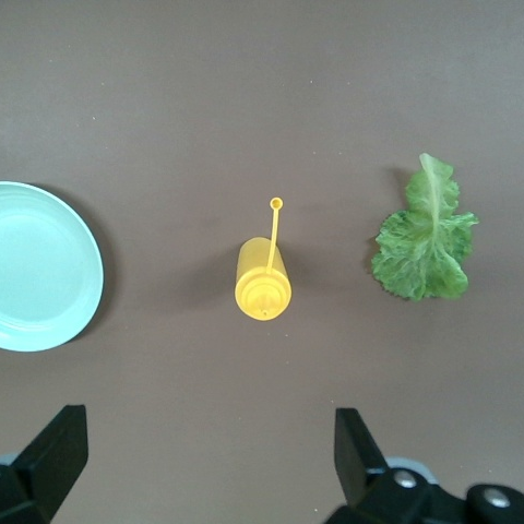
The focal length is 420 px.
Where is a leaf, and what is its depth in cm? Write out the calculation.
Position in the image: (426, 245)
Edges: (415, 299), (438, 160)
Size in pixels = √((438 - 415)² + (299 - 160)²) = 141 px
Physical size ≈ 16.1 cm
Distance from the camera = focal length · physical size / size in pixels = 420 · 16.1 / 141 = 48.0 cm
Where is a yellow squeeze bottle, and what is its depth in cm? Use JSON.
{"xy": [263, 286], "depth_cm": 34.4}
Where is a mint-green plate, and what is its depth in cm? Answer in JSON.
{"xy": [15, 261], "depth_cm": 49.2}
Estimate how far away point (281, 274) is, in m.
0.358
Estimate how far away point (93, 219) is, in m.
0.484
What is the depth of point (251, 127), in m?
0.458
